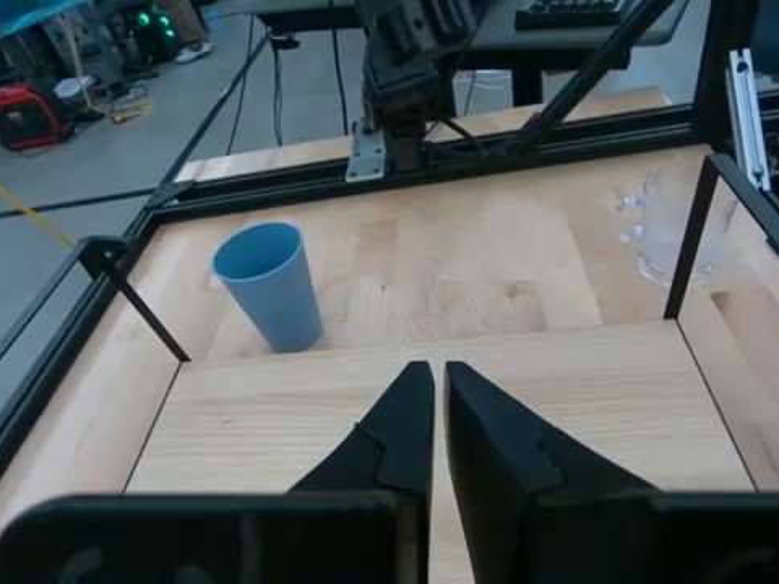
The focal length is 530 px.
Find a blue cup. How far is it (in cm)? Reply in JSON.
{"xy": [262, 284], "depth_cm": 43.0}
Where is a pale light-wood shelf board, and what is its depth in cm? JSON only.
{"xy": [262, 412], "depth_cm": 39.9}
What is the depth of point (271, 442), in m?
0.378
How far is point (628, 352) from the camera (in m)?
0.374
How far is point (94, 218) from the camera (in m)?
2.757
